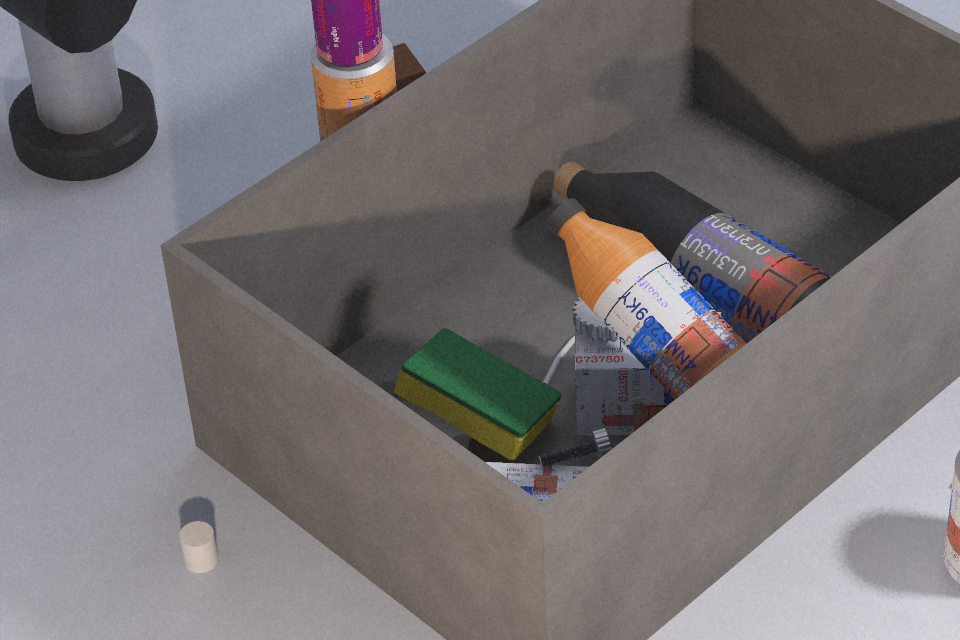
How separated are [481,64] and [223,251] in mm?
280

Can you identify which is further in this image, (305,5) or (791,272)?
(305,5)

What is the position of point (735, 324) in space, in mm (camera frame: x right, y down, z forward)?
(206, 4, 2070)

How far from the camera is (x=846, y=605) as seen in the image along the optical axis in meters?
1.931

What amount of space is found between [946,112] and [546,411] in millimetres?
417

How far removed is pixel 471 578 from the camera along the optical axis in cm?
183.9

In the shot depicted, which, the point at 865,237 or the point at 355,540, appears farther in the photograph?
the point at 865,237

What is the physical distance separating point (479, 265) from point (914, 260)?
43.2cm

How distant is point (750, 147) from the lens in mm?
2310

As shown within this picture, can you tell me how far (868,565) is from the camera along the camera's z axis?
1.958 m

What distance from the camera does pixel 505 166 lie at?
2186 millimetres

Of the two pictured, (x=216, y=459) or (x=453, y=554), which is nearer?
(x=453, y=554)

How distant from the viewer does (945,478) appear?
6.623 feet

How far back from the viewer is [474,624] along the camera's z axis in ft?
6.153

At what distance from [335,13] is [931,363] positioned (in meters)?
0.546

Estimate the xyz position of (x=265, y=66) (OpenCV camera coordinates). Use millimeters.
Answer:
(-203, -239, 2430)

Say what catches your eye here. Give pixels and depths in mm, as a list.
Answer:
- sponge (478, 393): 2027 mm
- cylinder (198, 547): 1961 mm

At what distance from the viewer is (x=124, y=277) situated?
2.227 meters
